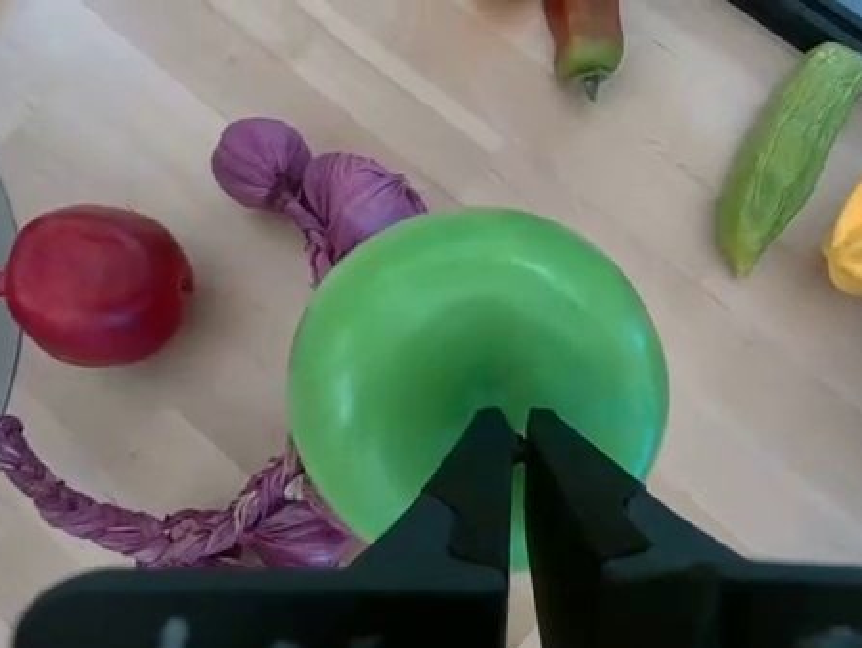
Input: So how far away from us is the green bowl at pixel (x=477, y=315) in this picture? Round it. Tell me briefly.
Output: About 11 cm.
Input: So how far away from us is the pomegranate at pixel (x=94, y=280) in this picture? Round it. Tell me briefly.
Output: About 27 cm.
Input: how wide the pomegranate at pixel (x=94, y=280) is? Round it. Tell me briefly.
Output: About 8 cm, judging by the image.
